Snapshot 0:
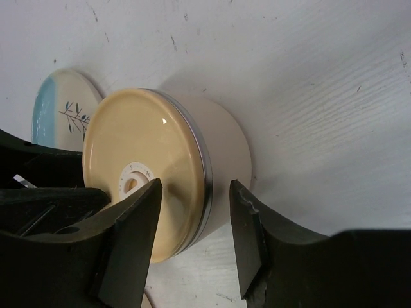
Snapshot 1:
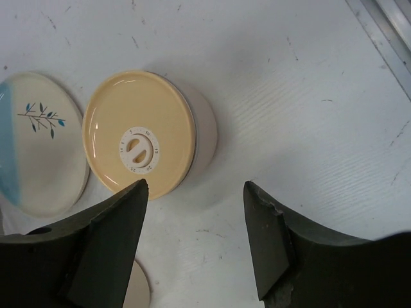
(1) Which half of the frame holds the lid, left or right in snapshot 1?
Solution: Left
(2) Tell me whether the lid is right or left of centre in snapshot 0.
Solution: Left
